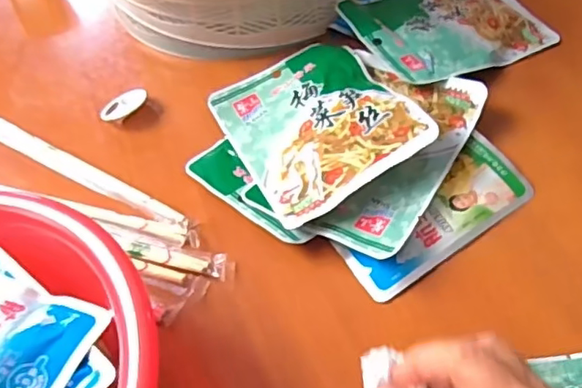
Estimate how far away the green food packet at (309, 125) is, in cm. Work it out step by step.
Edge pixels: (269, 204), (422, 108)
Physical size ≈ 12.3 cm
Size in the image = √((422 - 269)² + (204 - 108)²) = 181 px
Focal length ≈ 590 px
Distance from the camera = focal length · physical size / size in the image = 590 · 12.3 / 181 = 40.1 cm
